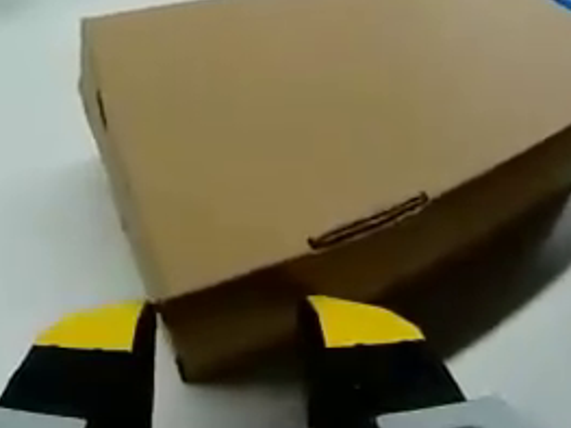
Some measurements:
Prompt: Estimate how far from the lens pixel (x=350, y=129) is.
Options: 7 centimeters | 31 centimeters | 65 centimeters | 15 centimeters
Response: 15 centimeters

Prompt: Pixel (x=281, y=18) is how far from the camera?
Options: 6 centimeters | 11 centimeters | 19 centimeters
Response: 19 centimeters

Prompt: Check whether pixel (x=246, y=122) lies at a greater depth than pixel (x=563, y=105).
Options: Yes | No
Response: No

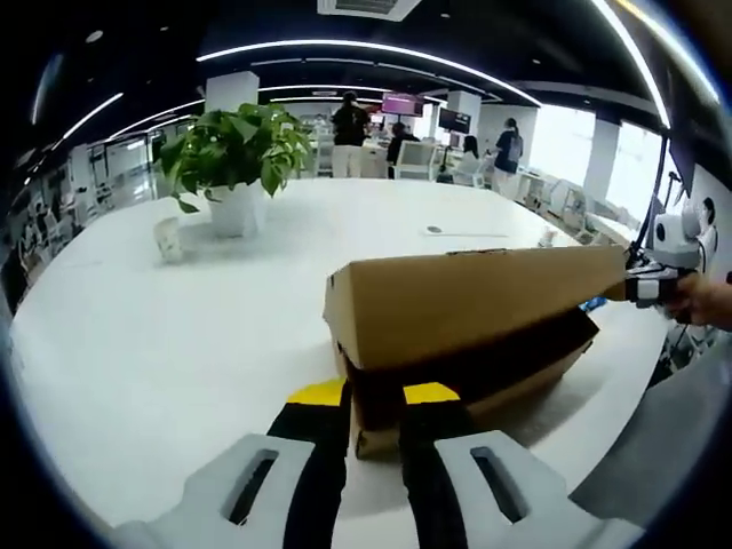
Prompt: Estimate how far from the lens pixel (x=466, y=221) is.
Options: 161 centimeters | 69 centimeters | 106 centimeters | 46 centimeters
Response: 69 centimeters

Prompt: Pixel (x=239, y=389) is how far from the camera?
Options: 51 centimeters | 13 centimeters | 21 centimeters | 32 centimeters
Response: 21 centimeters

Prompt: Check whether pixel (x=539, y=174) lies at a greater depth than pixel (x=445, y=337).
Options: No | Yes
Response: Yes

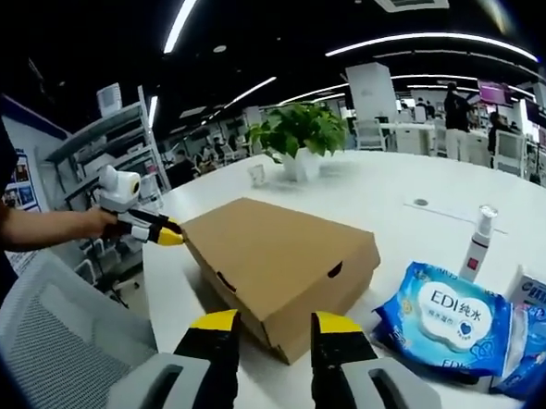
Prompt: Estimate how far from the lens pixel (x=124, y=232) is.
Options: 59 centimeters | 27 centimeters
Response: 27 centimeters

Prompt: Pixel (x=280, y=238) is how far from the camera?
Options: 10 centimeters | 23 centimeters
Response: 23 centimeters

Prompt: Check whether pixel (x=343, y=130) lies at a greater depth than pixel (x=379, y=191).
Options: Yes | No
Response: Yes

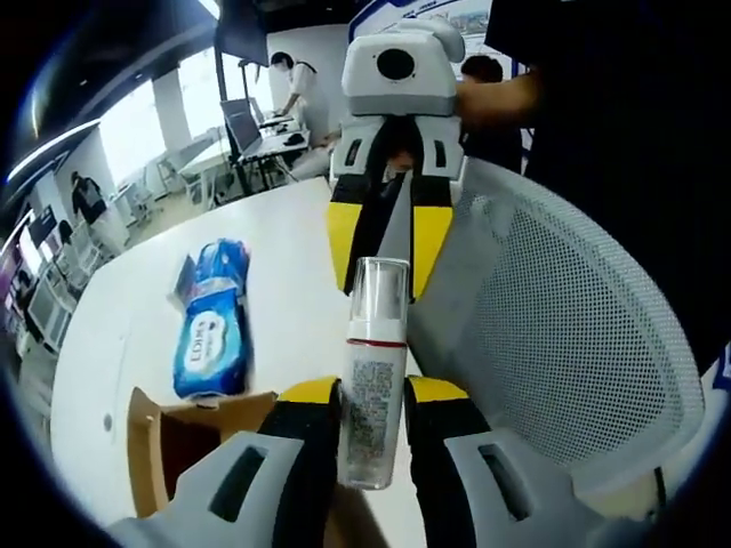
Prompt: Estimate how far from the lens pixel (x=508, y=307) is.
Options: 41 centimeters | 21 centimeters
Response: 21 centimeters

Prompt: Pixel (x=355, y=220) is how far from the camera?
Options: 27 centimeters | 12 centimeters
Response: 12 centimeters

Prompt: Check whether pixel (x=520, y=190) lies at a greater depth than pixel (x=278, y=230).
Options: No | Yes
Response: No

